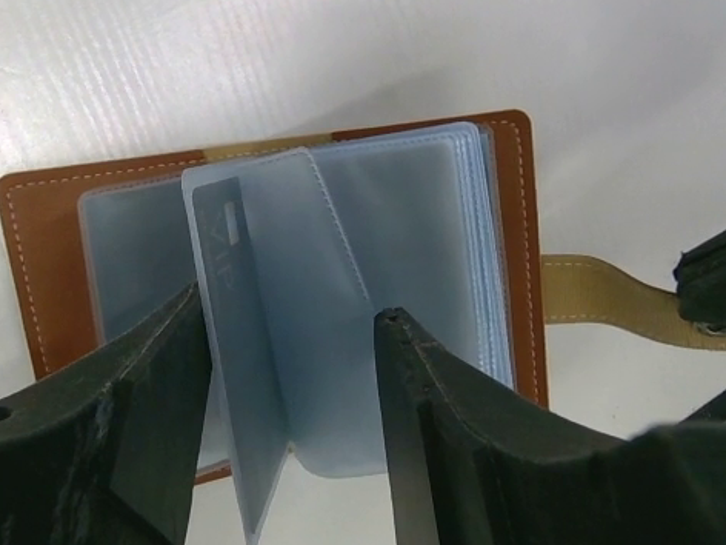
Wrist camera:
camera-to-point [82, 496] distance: 6.7 cm
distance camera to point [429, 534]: 8.5 cm
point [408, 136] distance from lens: 16.5 cm
